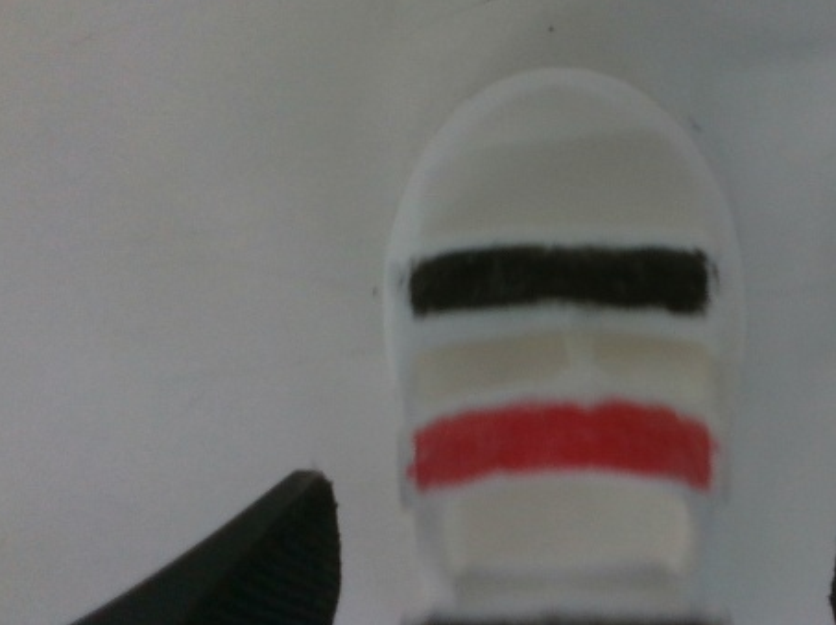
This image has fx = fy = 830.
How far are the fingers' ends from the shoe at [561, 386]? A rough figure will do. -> Distance is 1in.
